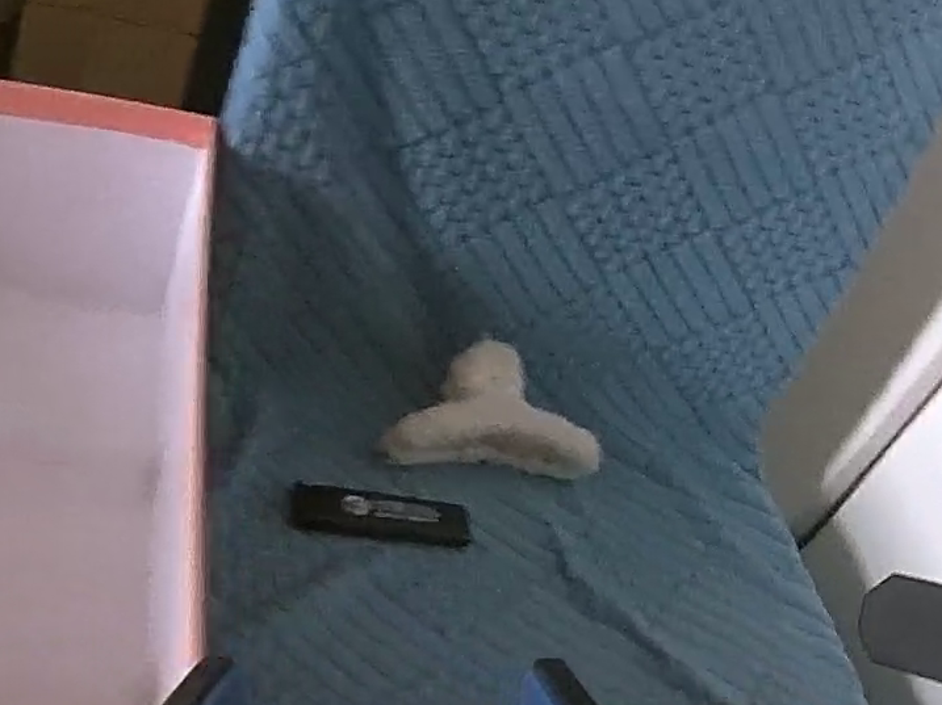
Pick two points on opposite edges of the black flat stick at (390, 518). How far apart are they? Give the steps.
Real size: about 8.5 cm
Opposite edges: (288, 504), (469, 530)
Size in the image = sqrt((469 - 288)^2 + (530 - 504)^2) = 183 px
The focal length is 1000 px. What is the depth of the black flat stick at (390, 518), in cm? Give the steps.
Distance from the camera = focal length * real size / size in the image = 1000 * 8.5 / 183 = 46.4 cm
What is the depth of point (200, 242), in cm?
35.8
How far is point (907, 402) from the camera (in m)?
0.61
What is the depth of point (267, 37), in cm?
39.1
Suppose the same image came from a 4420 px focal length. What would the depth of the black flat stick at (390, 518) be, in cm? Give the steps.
Distance from the camera = focal length * real size / size in the image = 4420 * 8.5 / 183 = 205.3 cm
